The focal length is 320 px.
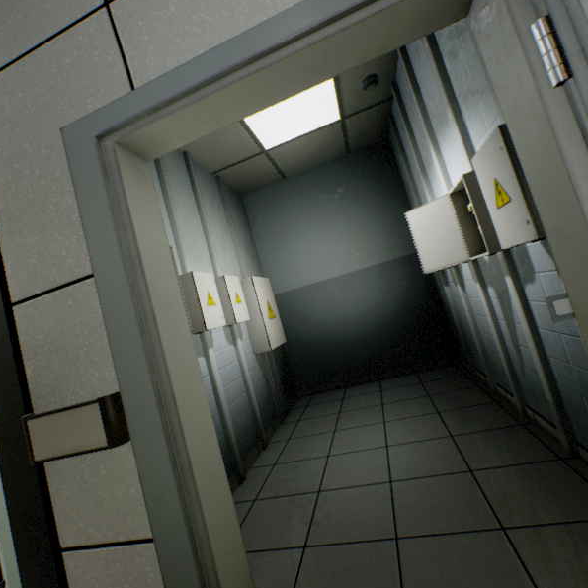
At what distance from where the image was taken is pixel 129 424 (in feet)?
3.74

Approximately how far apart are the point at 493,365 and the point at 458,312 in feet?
2.71

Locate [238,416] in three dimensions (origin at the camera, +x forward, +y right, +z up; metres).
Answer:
(3.01, -0.53, -1.15)

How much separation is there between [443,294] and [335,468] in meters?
2.66

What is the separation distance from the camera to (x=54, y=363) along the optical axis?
49.6 inches

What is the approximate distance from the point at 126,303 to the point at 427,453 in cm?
231

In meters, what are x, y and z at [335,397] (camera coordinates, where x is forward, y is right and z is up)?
(4.34, 0.56, -1.40)

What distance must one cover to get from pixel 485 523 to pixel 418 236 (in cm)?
182

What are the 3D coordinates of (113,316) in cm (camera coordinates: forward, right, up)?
(115, -67, -8)

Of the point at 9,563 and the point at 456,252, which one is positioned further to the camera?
the point at 456,252

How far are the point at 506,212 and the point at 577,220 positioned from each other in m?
0.70

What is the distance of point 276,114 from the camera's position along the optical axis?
3.25 m

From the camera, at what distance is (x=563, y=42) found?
0.81m

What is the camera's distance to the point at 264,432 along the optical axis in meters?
3.34

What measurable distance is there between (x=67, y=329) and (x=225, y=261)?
2.54 metres

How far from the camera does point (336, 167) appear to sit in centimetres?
470

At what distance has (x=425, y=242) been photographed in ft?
8.11

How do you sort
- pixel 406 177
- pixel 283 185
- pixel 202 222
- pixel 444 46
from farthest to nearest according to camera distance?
pixel 283 185, pixel 406 177, pixel 202 222, pixel 444 46

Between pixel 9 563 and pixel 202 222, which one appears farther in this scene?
pixel 202 222

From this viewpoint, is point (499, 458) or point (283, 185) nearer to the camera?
point (499, 458)

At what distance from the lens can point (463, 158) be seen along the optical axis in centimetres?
207

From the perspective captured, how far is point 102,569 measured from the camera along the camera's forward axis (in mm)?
1210

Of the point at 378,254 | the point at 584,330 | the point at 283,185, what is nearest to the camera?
the point at 584,330
